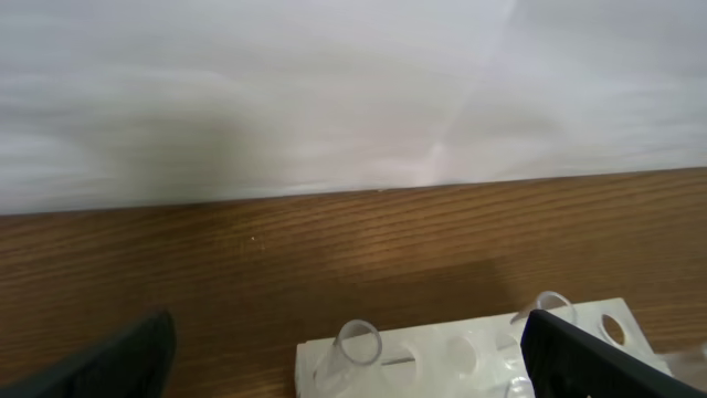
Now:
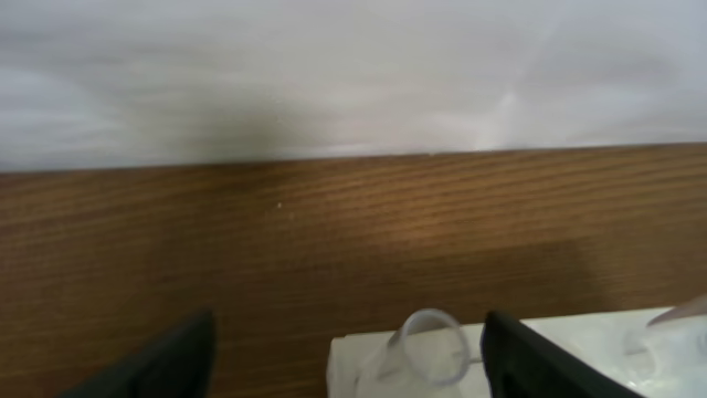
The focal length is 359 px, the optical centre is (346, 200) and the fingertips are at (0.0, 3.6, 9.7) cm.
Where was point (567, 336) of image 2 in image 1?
[461, 336]
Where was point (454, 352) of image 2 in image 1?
[374, 347]
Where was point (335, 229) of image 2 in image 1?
[300, 257]
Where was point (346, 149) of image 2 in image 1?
[308, 188]
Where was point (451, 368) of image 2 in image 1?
[370, 356]
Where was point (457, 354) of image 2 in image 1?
[375, 348]
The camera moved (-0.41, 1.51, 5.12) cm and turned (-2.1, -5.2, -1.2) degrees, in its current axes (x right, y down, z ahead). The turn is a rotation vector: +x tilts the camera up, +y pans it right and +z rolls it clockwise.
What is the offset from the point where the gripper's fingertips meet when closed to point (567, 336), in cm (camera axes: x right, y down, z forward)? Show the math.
In image 1: (461, 336)
Lens distortion: small
With the camera's turn undone = (461, 336) rotated by (2.1, 5.2, 1.2) degrees = (493, 328)
Shift in x = 493 - 567 = -74 px
Pixels from centre = 493 - 346 = 147 px
Depth = (focal length * move right - pixels from centre * move ahead) / shift = (359 * (-0.41) - 147 * 5.12) / (-74) = (-147.19 - 752.64) / (-74) = -899.83 / (-74) = 12.2 cm
Right of the camera = (x - centre x) * depth / focal length = (567 - 346) * 12.2 / 359 = 7.5 cm
Down from the camera = (y - centre y) * depth / focal length = (336 - 200) * 12.2 / 359 = 4.6 cm
Offset = (right, down, depth) - fingertips = (7.5, 4.6, 12.2) - (0.0, 3.6, 9.7) = (7.5, 1.0, 2.5) cm
Would closing now pinch that exact spot? no
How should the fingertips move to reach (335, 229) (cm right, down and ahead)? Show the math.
In image 1: (300, 257)
Lens distortion: small
With the camera's turn undone = (300, 257) rotated by (2.1, 5.2, 1.2) degrees = (332, 243)
Shift in y = 243 - 229 = 14 px
Pixels from centre = 243 - 200 = 43 px
Depth = (focal length * move down - pixels from centre * move ahead) / shift = (359 * 1.51 - 43 * 5.12) / 14 = (542.09 - 220.16) / 14 = 321.93 / 14 = 23.0 cm
Right of the camera = (x - centre x) * depth / focal length = (335 - 346) * 23.0 / 359 = -0.7 cm
Down from the camera = (y - centre y) * depth / focal length = (229 - 200) * 23.0 / 359 = 1.9 cm
Offset = (right, down, depth) - fingertips = (-0.7, 1.9, 23.0) - (0.0, 3.6, 9.7) = (-0.7, -1.7, 13.3) cm
Would closing now pinch that exact spot? no
